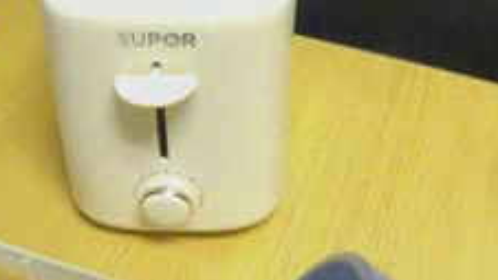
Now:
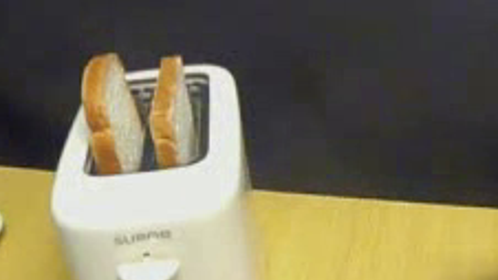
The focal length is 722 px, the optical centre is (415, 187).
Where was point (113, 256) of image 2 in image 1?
[113, 62]
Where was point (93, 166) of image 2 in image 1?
out of view
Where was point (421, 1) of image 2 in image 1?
out of view
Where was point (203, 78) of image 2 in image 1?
out of view
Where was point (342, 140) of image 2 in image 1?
out of view
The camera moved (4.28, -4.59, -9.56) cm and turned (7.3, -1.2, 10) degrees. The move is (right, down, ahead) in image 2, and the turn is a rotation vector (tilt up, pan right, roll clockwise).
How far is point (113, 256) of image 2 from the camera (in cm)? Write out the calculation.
Match in image 1: (113, 62)
Lens distortion: too large to triangulate
Depth by eye ≈ 39.6 cm
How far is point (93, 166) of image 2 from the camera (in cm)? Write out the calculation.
Match in image 1: out of view, so can't triangulate
Depth by eye ≈ 43.0 cm
